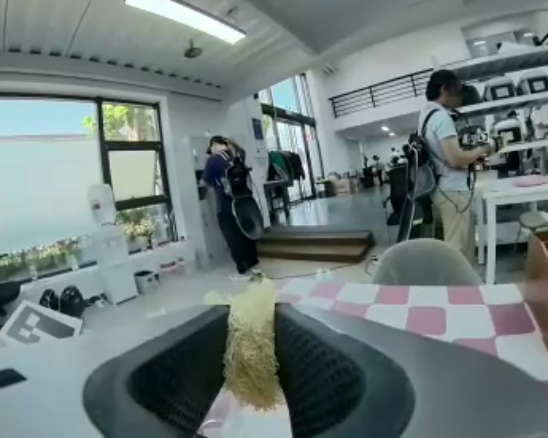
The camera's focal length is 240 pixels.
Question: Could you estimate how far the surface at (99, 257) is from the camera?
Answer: 7.4ft

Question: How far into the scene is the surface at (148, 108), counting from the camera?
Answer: 10.4ft

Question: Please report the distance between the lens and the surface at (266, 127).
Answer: 16.1ft

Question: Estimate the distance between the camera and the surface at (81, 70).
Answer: 6.6ft

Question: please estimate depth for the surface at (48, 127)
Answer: 6.8ft

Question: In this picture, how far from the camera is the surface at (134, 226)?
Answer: 10.1ft

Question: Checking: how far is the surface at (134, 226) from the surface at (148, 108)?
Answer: 6.0ft

